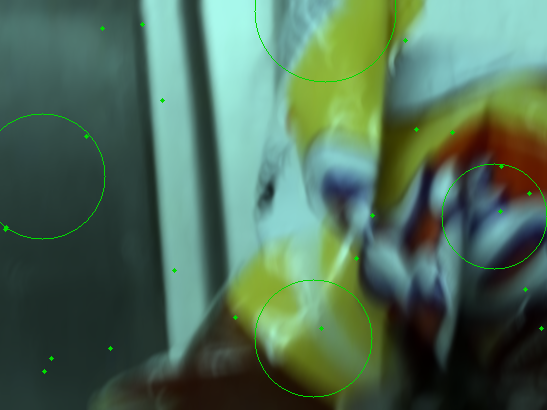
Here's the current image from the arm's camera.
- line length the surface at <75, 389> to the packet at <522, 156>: 33.8 centimetres.
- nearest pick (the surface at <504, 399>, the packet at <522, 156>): The surface at <504, 399>.
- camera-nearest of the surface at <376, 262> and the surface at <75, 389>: The surface at <376, 262>.
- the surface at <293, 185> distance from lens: 16.7 centimetres.
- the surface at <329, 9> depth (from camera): 16.5 centimetres.
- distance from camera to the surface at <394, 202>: 15.6 centimetres.
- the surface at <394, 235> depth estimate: 15.4 centimetres.
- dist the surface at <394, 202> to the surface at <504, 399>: 4.2 centimetres.
